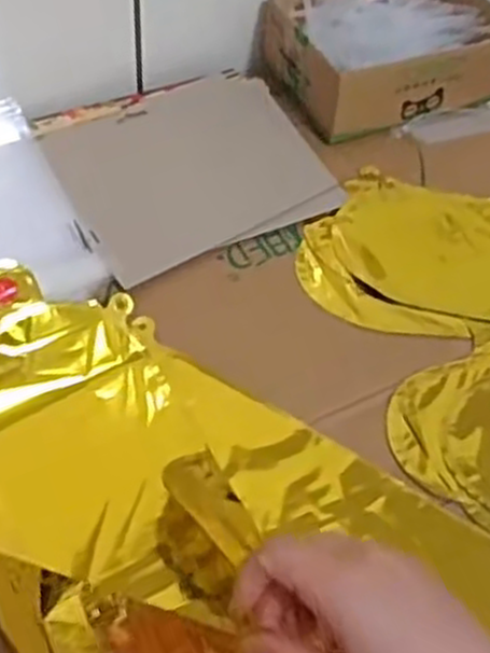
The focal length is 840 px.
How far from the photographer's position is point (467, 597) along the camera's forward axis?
488 millimetres

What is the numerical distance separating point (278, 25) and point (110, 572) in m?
0.463

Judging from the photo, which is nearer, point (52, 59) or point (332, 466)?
point (332, 466)

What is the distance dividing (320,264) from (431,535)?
0.676 feet

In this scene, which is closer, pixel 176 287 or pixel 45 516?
pixel 45 516

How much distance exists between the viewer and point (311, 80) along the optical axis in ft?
2.189

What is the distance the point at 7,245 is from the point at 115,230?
0.074m

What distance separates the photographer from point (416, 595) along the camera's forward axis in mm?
373

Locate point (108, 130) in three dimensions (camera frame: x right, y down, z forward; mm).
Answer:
(-109, -155, 654)

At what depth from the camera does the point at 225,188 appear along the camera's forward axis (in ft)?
2.060

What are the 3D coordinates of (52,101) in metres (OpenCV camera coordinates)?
(-0.160, -0.186, 0.682)

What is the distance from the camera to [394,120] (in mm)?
694

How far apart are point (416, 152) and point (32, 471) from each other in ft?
1.324

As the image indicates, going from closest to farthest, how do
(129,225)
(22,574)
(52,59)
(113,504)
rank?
(22,574) < (113,504) < (129,225) < (52,59)

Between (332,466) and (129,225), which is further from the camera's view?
(129,225)

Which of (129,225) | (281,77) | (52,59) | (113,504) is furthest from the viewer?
(281,77)

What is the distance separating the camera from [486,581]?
487mm

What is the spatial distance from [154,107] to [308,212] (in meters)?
0.164

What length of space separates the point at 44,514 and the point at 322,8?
0.478 metres

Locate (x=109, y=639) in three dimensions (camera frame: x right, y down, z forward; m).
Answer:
(-0.065, 0.149, 0.417)

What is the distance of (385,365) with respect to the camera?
575 millimetres

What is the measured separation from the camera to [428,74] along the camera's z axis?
672mm

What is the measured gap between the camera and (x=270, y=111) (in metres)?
0.685
